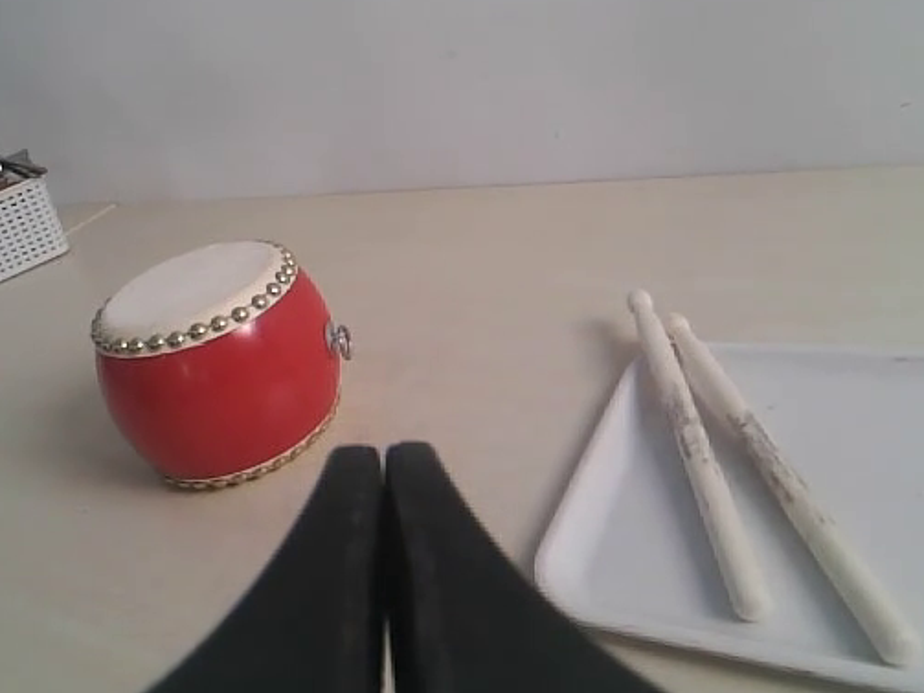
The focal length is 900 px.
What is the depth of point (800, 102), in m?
0.65
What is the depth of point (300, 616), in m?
0.08
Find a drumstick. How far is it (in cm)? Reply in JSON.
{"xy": [891, 635], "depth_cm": 31.1}
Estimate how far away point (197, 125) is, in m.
1.01
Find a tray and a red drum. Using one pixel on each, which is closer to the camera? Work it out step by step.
Tray: pixel (862, 420), depth ≈ 41.8 cm
Red drum: pixel (221, 346), depth ≈ 47.6 cm
Comparison: 41.8 < 47.6
Closer to the camera: tray
